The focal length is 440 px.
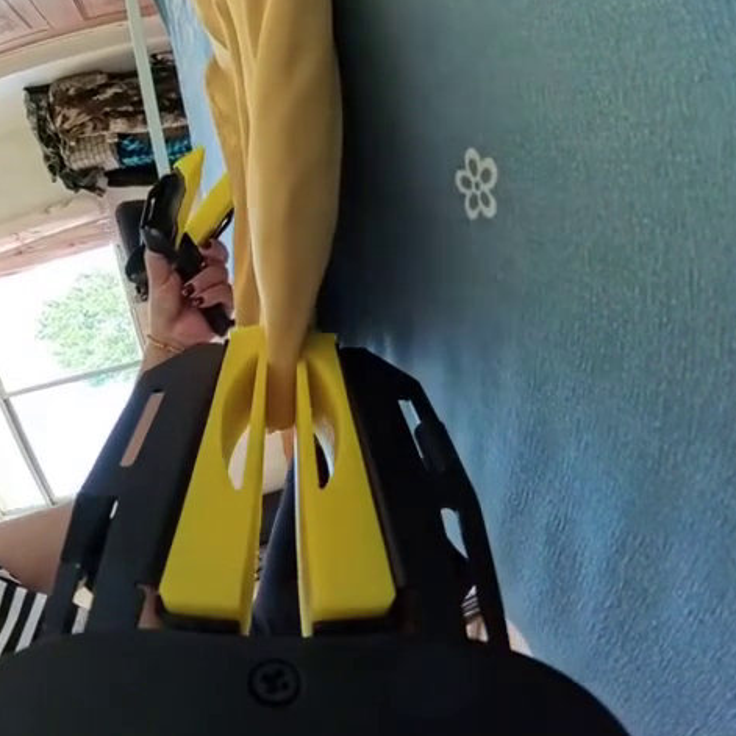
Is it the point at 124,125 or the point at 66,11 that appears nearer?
the point at 66,11

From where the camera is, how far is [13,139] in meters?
2.290

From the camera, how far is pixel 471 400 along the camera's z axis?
0.190 m

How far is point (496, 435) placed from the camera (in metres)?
0.178

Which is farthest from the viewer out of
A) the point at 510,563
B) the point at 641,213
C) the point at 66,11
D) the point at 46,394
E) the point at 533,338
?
the point at 46,394

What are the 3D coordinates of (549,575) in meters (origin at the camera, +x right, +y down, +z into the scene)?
(0.073, 0.080, 0.157)

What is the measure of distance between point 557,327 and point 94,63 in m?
2.798

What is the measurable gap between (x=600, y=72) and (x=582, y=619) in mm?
171

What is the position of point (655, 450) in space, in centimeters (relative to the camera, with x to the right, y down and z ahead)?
(7.8, 2.2, 10.6)

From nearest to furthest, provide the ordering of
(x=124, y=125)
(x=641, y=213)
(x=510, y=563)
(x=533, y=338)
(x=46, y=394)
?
1. (x=641, y=213)
2. (x=533, y=338)
3. (x=510, y=563)
4. (x=124, y=125)
5. (x=46, y=394)

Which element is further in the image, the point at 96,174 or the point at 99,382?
the point at 99,382

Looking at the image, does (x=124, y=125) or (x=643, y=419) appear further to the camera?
(x=124, y=125)

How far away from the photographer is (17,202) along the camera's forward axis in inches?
98.66

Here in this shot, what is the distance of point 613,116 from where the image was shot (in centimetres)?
9.1

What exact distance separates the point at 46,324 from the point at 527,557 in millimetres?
4143

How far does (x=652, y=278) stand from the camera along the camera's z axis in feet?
0.320

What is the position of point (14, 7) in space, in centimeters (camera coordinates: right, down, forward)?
(-135.5, -150.2, 99.8)

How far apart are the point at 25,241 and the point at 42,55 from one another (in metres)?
1.695

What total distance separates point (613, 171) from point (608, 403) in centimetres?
6.3

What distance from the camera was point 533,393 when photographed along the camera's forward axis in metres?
0.151

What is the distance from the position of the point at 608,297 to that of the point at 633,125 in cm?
4.5

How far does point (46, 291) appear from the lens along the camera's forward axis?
3.003 metres

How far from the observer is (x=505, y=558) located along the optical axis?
0.186 meters
